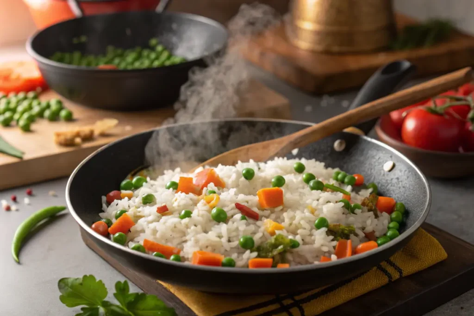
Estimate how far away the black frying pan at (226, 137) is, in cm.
108.6
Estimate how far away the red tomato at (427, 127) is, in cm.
117.9
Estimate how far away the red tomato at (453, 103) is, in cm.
121.0
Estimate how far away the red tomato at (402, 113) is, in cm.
122.9
